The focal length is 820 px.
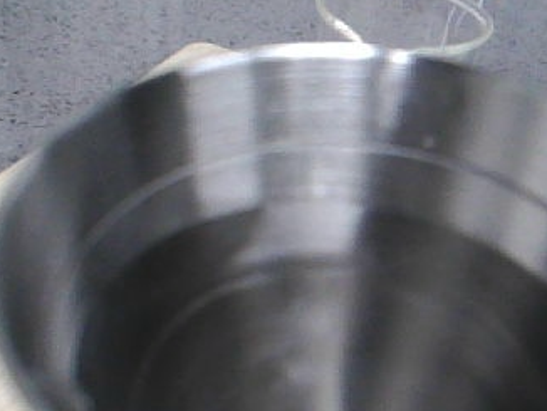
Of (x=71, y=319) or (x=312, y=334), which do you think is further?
(x=312, y=334)

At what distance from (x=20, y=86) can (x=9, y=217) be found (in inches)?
10.04

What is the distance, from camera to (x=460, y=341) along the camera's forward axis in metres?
0.126

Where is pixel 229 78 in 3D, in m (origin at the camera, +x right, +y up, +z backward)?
(-0.006, 0.018, -0.118)

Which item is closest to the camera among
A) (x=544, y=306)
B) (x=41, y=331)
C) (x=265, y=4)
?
(x=41, y=331)

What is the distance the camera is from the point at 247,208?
12.7cm

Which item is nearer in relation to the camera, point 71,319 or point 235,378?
point 71,319

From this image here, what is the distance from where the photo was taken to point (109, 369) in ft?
0.369

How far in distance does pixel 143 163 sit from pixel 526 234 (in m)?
0.057

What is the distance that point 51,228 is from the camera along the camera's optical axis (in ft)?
0.329

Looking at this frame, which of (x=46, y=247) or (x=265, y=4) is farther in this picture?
(x=265, y=4)

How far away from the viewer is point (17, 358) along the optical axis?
0.286ft

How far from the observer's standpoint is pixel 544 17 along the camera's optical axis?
18.03 inches

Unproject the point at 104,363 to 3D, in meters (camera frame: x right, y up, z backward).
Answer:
(-0.023, -0.021, -0.111)

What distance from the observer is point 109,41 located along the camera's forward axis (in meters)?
0.374

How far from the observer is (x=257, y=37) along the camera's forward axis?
15.54 inches

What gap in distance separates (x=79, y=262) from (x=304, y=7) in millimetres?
343

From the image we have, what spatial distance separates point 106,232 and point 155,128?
16mm

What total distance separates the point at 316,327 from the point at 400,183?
2.7 centimetres

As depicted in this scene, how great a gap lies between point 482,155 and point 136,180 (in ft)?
0.166

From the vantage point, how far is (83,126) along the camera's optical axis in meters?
0.105

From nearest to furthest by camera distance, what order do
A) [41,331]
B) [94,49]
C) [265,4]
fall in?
[41,331] → [94,49] → [265,4]

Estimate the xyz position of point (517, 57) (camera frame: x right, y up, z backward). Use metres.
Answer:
(0.121, 0.073, -0.410)
